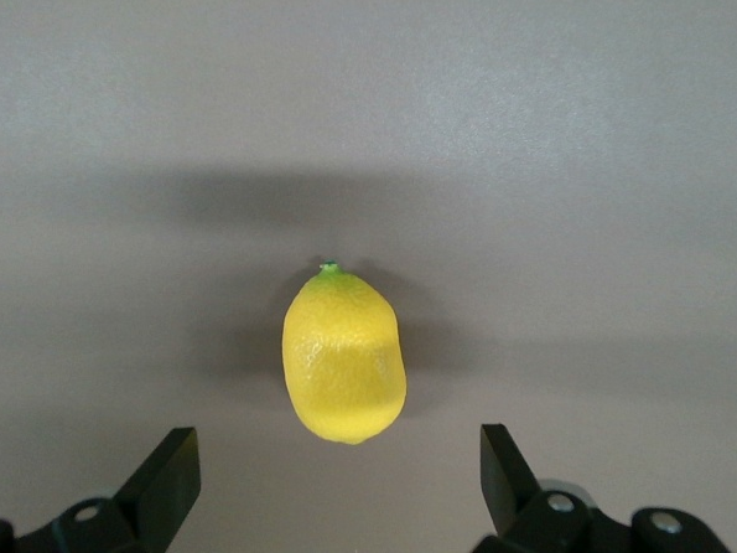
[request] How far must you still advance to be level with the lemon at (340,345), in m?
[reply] 0.060 m
